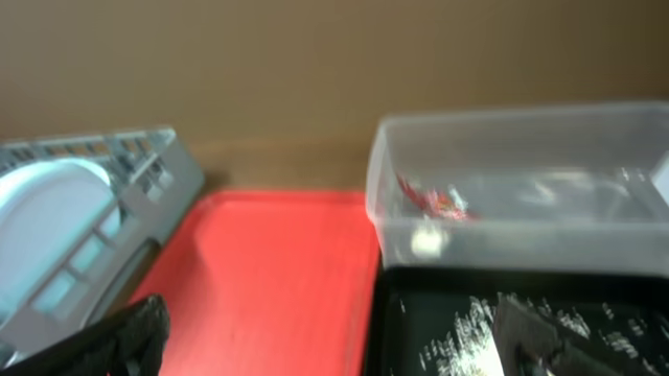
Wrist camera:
Please report the distance between the lens and the point at 117,239. Roughly is fine.
440mm
Is the point at 494,209 farther from the camera than the point at 54,119?
no
the point at 251,95 or the point at 372,46 nearer to camera
the point at 372,46
Say the depth of the point at 562,84. Roughly is fine.
529mm
Estimate the distance from the camera to the point at 366,51. Roughly is fine.
541mm
Measure the straight-line distance from the point at 251,95 to the point at 54,119. Roughly is fine.
476mm
How far does the point at 494,209 sit from the point at 372,46? Roughly is fine.
307mm
